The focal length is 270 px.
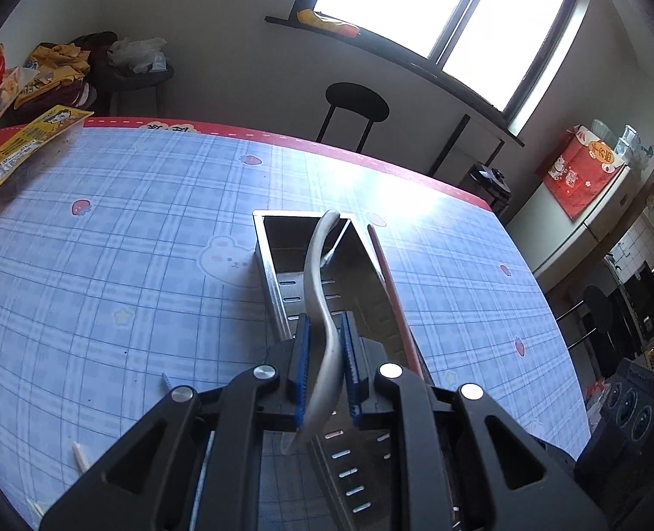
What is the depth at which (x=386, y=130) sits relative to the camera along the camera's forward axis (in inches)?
43.96

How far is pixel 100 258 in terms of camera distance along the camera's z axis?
165 millimetres

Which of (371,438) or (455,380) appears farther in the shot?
(455,380)

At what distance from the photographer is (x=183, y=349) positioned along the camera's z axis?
6.25 inches

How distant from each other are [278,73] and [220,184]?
871 mm

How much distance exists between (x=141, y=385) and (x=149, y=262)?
0.103 m

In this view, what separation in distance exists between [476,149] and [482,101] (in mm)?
311

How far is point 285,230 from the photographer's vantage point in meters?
0.227

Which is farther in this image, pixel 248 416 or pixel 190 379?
pixel 190 379

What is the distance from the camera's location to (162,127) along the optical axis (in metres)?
0.306

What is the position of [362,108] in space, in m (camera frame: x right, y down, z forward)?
(0.131, -0.576, 0.852)

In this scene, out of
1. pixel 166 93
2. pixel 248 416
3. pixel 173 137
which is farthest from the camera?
pixel 166 93

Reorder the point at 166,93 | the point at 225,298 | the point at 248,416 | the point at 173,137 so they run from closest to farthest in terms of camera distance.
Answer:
the point at 248,416 < the point at 225,298 < the point at 173,137 < the point at 166,93

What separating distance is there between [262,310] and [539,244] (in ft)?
5.955

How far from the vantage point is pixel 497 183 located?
3.328ft

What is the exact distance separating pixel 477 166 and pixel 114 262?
1.402 meters

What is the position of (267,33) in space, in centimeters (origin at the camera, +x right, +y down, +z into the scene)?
(-22.0, -86.8, 68.8)

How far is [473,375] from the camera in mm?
230

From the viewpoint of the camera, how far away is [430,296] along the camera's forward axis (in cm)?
28.0

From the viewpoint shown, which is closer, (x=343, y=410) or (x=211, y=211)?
(x=343, y=410)

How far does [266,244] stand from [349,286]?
0.291ft

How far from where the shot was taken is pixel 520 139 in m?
1.180

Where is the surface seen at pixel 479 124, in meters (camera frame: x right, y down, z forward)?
(0.828, -0.757, 1.112)
